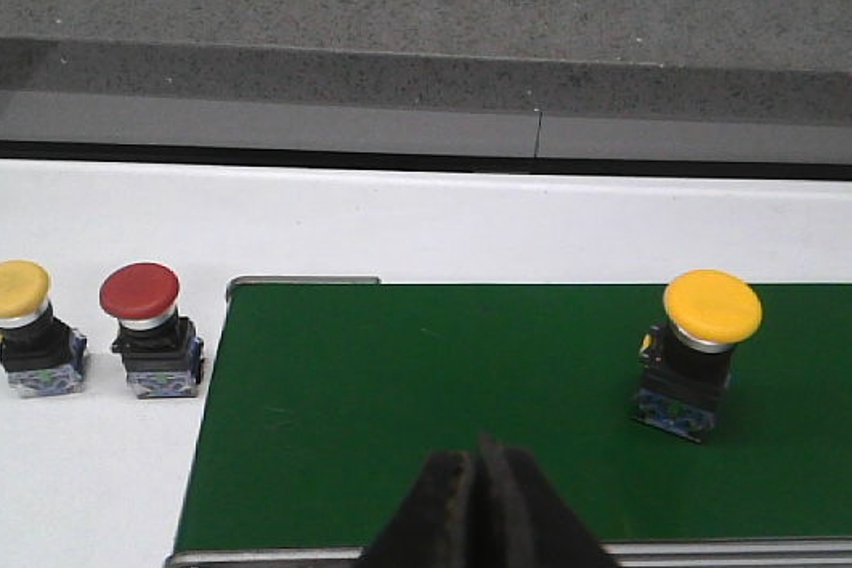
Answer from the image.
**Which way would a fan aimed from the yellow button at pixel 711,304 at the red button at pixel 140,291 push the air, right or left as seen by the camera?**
left

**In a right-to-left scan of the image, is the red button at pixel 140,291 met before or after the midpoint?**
after

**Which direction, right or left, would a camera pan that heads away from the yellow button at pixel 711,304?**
left

